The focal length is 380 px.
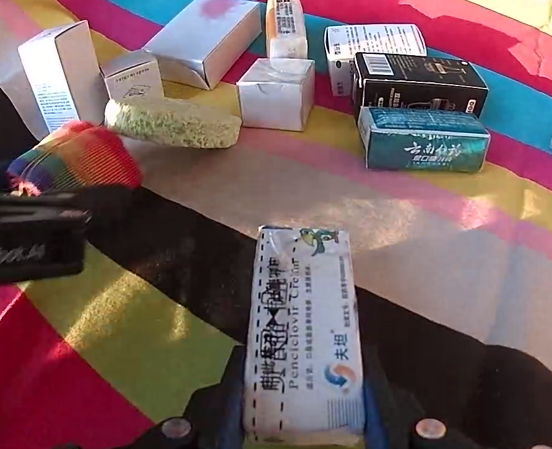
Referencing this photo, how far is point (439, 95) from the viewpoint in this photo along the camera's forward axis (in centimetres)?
20.8

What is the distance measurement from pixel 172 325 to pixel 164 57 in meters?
0.219

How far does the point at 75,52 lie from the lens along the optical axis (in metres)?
0.214

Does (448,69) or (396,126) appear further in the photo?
(448,69)

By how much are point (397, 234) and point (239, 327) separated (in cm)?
8.2

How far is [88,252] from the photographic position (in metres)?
0.169

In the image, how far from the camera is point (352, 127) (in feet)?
0.771

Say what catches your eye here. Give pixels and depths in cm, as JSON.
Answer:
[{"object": "teal box", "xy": [424, 148], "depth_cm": 18.8}, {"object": "white cream box", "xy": [303, 331], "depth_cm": 10.9}, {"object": "black box", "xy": [418, 83], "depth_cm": 20.3}]

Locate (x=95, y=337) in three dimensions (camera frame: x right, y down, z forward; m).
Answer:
(-0.073, 0.043, 0.136)

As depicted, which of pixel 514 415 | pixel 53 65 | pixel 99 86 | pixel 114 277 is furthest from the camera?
pixel 99 86

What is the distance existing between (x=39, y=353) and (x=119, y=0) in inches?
14.58

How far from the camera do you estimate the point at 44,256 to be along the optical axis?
0.098 meters

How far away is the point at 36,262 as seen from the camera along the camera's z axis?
0.097 m

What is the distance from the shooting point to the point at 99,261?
165 mm

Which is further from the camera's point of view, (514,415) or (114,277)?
(114,277)

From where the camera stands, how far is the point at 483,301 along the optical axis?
0.452 feet

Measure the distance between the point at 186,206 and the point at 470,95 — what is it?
0.179 metres

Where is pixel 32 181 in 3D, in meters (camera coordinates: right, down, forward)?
(-0.112, -0.022, 0.149)
